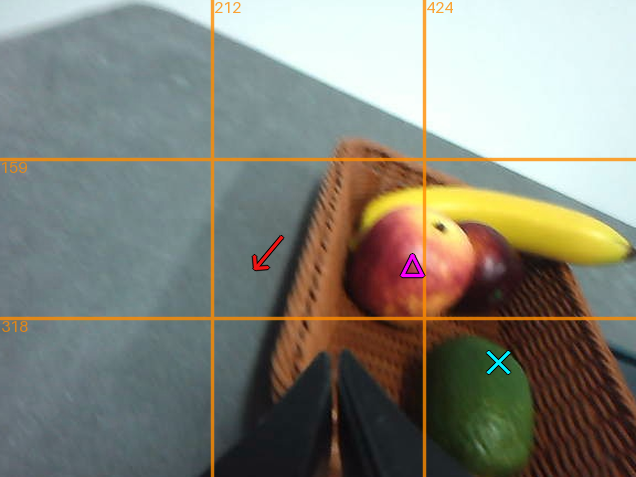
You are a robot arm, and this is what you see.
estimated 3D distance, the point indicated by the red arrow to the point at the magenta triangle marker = 4.0 inches
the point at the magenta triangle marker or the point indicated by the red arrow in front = the point at the magenta triangle marker
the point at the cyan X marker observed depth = 9.9 inches
